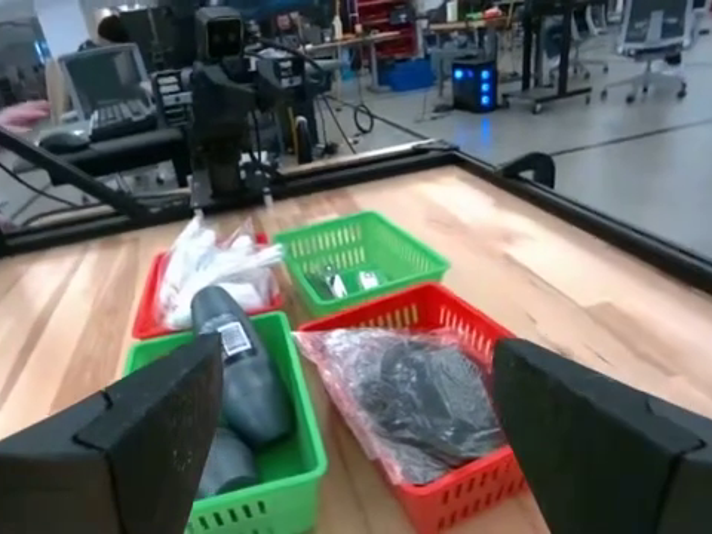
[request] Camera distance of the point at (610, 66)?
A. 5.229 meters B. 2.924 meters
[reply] A
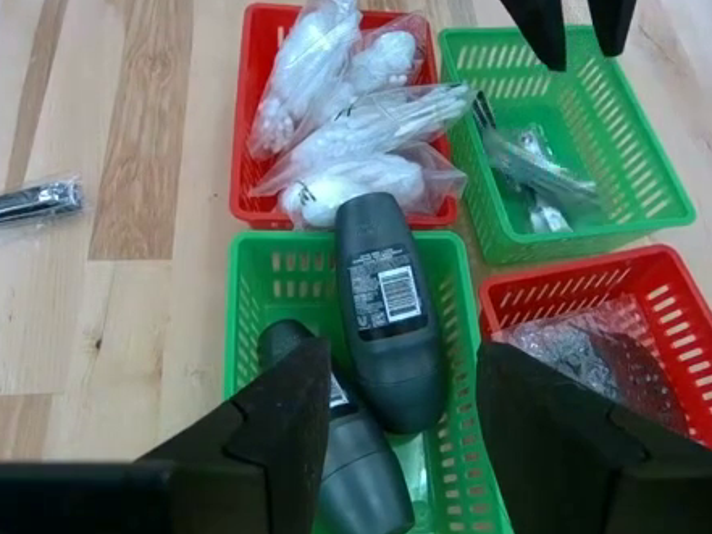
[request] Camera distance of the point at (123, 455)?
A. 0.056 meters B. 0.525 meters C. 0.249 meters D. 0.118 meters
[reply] C
